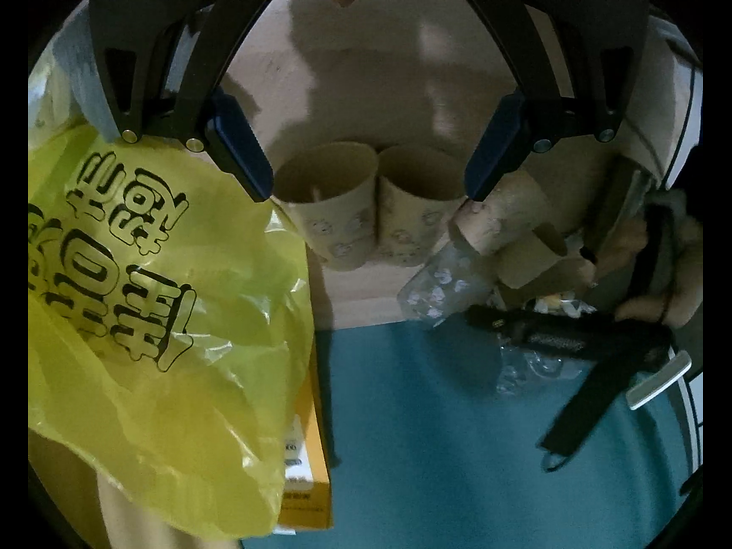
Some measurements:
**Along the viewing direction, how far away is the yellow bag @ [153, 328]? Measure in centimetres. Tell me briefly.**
It's 12.0 cm away.

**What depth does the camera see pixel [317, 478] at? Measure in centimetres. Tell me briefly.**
The depth is 18.7 cm.

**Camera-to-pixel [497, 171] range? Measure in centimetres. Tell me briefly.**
Estimated at 8.3 cm.

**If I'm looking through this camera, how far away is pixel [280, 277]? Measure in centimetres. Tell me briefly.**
I'd say 20.0 cm.

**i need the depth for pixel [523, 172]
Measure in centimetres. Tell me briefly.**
The camera is 16.7 cm from pixel [523, 172].

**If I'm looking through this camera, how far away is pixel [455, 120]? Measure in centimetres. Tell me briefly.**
Maybe 17.5 cm.

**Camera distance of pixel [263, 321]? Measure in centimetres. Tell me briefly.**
17.3 cm or so.

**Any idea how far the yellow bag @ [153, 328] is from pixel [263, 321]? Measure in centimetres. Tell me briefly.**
Estimated: 8.1 cm.

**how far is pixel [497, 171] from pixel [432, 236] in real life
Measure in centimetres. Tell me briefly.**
About 10.6 cm.

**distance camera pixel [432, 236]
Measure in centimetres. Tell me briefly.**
Looks like 18.9 cm.

